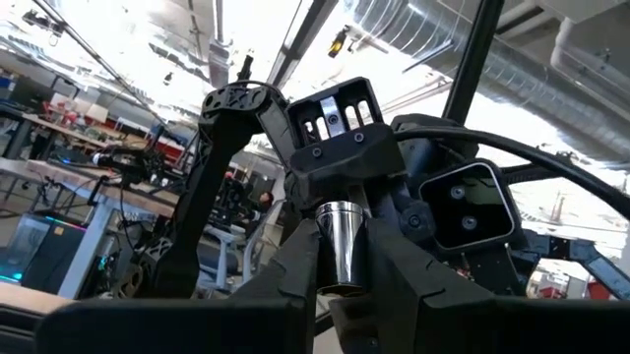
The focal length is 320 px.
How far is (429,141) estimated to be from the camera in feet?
0.810

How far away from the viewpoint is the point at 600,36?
2.313m

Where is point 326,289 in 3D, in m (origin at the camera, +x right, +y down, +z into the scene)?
(0.003, 0.032, 0.092)

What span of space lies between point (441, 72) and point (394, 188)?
10.324ft

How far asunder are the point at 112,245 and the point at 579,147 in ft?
14.698

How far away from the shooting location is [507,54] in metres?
2.736

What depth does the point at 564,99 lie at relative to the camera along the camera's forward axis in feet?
9.578

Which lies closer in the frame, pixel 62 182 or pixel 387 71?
pixel 62 182

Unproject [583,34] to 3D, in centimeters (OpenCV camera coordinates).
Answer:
(194.1, -105.6, 230.1)

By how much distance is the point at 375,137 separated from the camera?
0.563 ft

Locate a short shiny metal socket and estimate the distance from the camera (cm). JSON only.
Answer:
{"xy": [339, 245], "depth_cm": 9.2}

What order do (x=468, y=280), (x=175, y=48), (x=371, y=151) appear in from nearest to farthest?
(x=468, y=280)
(x=371, y=151)
(x=175, y=48)

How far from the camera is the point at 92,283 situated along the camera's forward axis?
189.5cm

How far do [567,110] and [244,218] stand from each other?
3.122 metres

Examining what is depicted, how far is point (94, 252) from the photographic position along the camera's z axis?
5.845ft

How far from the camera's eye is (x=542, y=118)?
123.83 inches

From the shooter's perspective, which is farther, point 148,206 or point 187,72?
point 187,72

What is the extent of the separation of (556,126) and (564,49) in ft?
3.600
